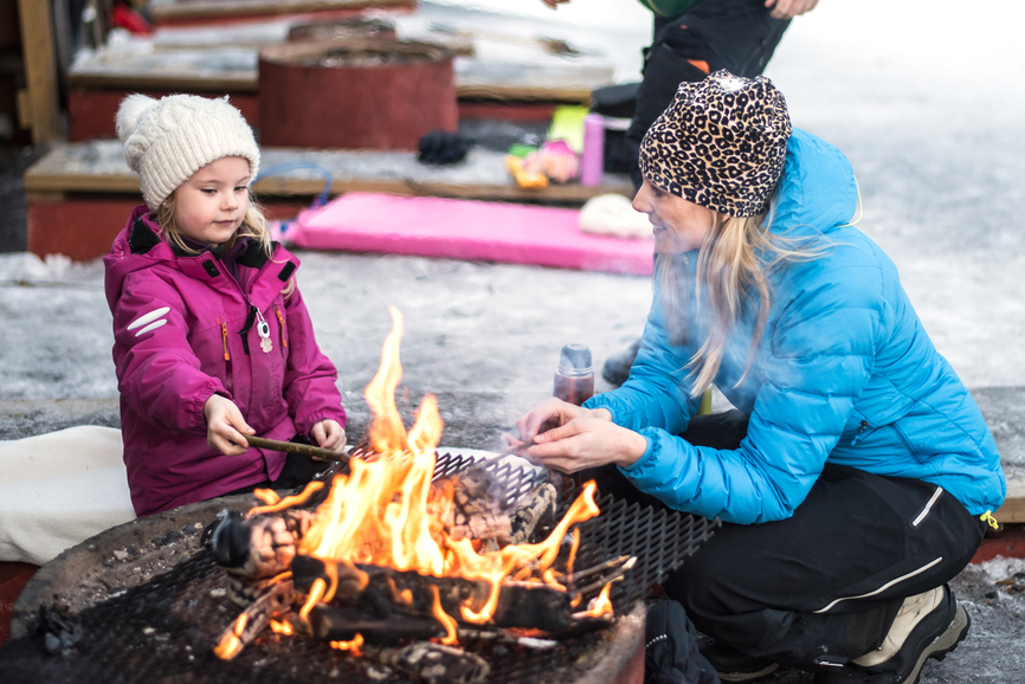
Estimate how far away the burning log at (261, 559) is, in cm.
181.0
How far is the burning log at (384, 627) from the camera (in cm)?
172.9
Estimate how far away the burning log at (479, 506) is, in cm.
203.5
